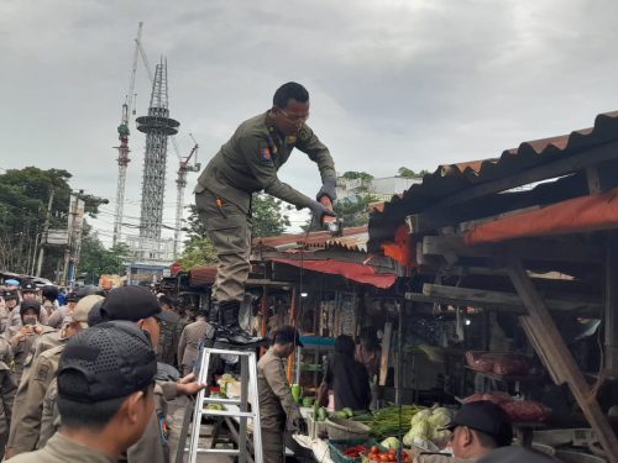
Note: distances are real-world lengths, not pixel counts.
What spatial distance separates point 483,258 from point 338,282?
5.37 meters

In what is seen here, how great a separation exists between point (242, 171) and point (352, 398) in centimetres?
418

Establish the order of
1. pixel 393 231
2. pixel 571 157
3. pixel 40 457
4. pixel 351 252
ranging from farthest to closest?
pixel 351 252 > pixel 393 231 > pixel 571 157 > pixel 40 457

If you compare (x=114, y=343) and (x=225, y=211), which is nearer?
(x=114, y=343)

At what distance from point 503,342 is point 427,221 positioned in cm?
462

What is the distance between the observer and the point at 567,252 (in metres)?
4.31

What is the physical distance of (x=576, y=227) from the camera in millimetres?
2803

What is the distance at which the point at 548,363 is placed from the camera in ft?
12.8

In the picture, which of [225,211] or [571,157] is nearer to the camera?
[571,157]

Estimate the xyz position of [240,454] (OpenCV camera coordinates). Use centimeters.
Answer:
(-52, 168, 488)

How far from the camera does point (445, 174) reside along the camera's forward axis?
3.62 meters

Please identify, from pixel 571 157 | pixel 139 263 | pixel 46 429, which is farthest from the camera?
pixel 139 263

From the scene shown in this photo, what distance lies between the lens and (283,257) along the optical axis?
322 inches

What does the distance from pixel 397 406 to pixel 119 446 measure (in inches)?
266

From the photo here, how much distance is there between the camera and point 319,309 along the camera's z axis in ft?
43.2

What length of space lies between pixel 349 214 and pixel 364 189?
3.85 m

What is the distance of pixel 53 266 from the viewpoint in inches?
2466

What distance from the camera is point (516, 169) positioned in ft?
10.8

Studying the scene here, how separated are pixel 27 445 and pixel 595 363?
568 centimetres

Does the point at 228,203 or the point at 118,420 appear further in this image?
the point at 228,203

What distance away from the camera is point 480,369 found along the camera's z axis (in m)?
6.40

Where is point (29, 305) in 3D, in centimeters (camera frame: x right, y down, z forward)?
(-406, 108, 930)

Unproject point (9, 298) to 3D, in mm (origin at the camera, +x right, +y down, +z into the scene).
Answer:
(-6019, 1340, 12858)
